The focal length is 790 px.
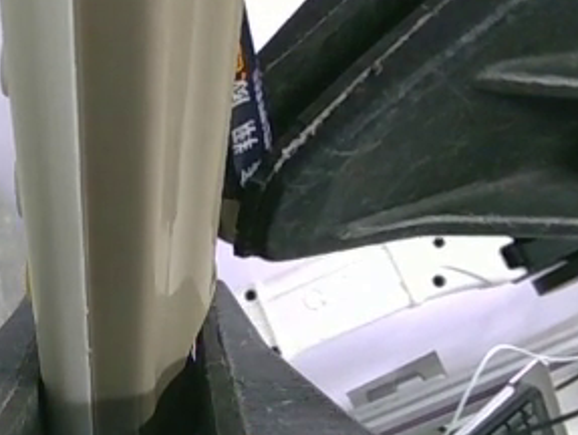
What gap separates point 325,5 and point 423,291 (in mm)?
369

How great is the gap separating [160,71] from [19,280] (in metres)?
0.64

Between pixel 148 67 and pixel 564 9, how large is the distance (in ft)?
0.20

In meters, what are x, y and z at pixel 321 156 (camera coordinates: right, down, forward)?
(0.004, -0.008, 0.105)

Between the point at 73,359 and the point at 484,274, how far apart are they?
40.5cm

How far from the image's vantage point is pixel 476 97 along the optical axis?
0.10 meters

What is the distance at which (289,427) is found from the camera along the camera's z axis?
0.257 feet

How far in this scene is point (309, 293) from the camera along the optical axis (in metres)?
0.46

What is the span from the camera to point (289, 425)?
7.9 centimetres

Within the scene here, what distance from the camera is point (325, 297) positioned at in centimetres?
46.2

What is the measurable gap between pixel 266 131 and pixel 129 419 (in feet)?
0.14

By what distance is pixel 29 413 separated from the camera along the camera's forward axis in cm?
8.2

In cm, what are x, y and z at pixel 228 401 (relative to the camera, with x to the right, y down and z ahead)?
(-0.7, 2.0, 8.7)

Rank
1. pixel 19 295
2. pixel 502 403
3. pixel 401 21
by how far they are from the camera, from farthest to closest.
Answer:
pixel 502 403 → pixel 19 295 → pixel 401 21

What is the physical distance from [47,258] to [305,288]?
38.6 centimetres

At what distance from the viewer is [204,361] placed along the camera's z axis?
0.10 metres

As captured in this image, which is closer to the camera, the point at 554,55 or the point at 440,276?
the point at 554,55

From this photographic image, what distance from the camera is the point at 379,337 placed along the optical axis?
83.8 cm

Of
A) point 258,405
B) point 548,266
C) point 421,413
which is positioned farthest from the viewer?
point 421,413

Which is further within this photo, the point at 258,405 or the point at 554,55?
the point at 554,55

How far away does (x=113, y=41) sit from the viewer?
0.06 meters

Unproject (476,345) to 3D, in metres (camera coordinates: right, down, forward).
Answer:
(0.189, 0.131, 0.848)

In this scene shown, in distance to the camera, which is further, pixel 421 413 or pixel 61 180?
pixel 421 413
